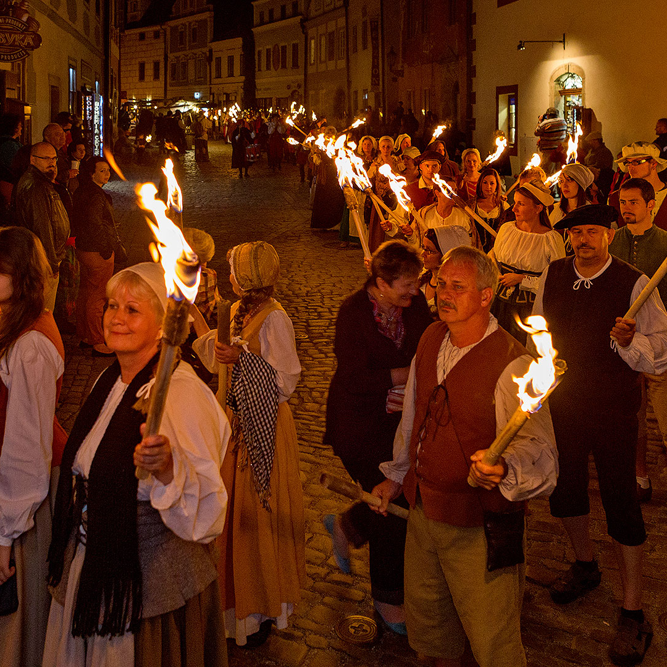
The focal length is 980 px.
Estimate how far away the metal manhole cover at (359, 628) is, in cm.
458.6
